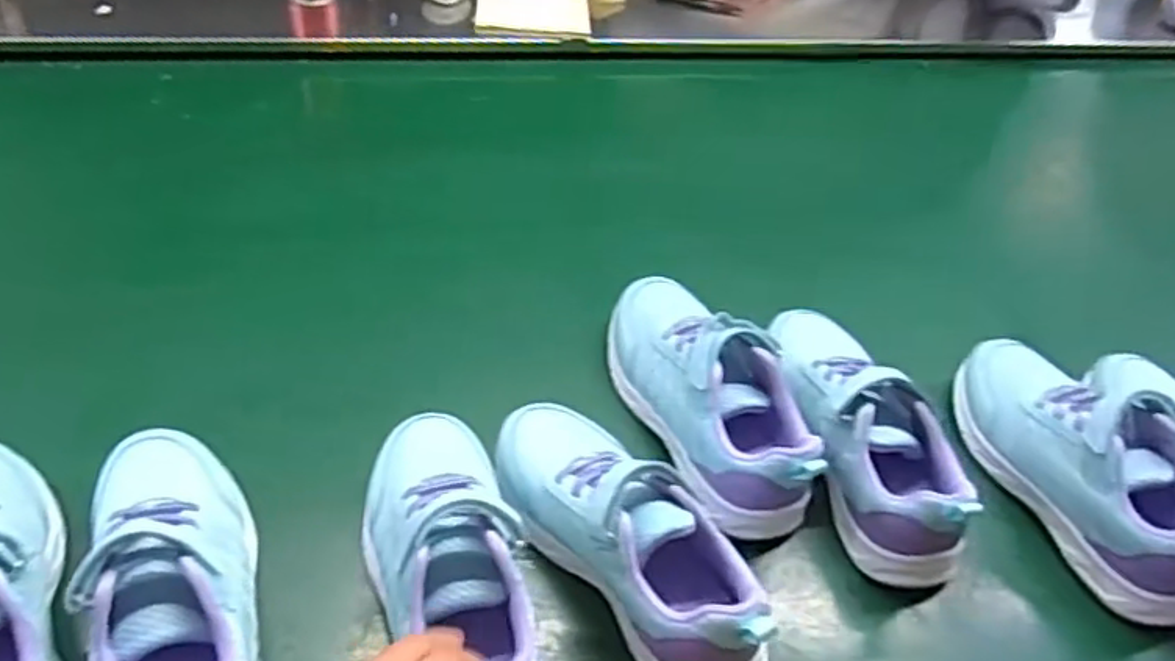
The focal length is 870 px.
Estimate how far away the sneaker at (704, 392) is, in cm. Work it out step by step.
Edges: (627, 285), (804, 518)
Real span across the view ≈ 19.3 cm
Span in pixels = √((804 − 627)² + (518 − 285)²) = 293 px
Distance from the camera = focal length × real span / span in pixels = 870 × 19.3 / 293 = 57.3 cm
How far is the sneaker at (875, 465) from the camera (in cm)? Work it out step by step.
Edges: (820, 313), (917, 588)
Real span across the view ≈ 18.8 cm
Span in pixels = √((917 − 820)² + (588 − 313)²) = 292 px
Distance from the camera = focal length × real span / span in pixels = 870 × 18.8 / 292 = 56.0 cm
